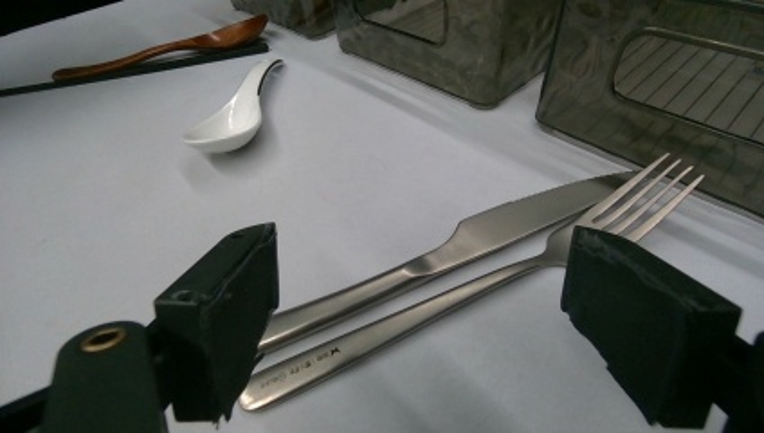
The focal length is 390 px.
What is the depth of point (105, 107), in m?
0.298
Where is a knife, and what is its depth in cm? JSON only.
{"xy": [500, 226], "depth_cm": 17.1}
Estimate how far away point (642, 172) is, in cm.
16.9
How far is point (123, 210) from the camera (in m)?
0.214
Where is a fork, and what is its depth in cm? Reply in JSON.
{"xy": [276, 383], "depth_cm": 13.7}
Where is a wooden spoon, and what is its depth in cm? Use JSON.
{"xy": [242, 31], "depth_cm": 33.2}
